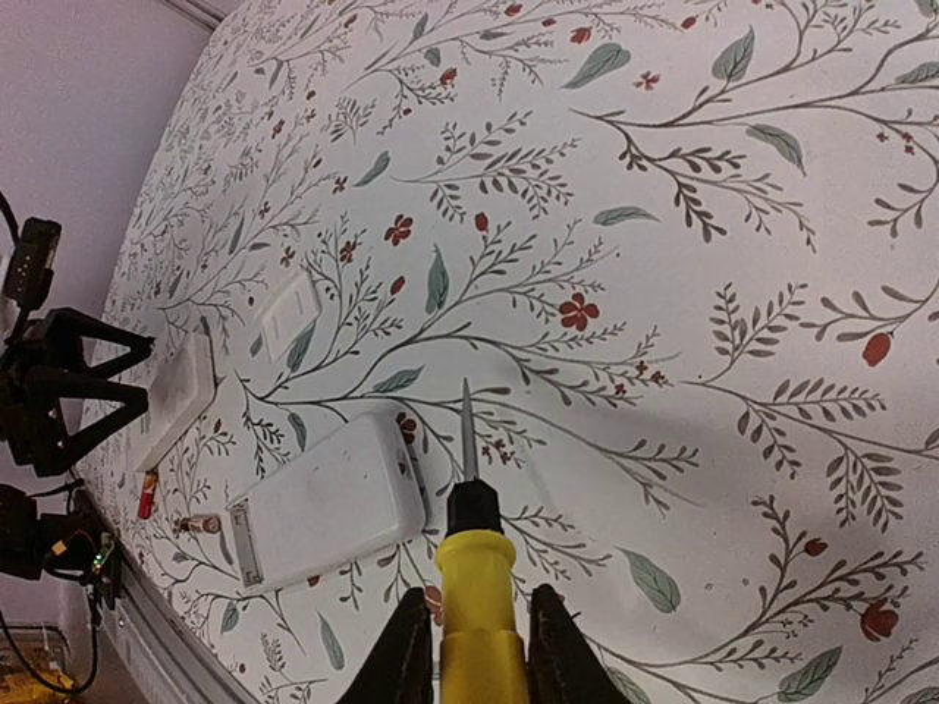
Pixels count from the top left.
Question: In a sideways sweep starting at the far right edge of the camera view, does the gripper line up with the remote before or after its current spot?
A) before B) after
Answer: B

Question: If the remote were moved to the opposite side of the gripper, would it then be to the right of the gripper from the camera's view?
A) yes B) no
Answer: A

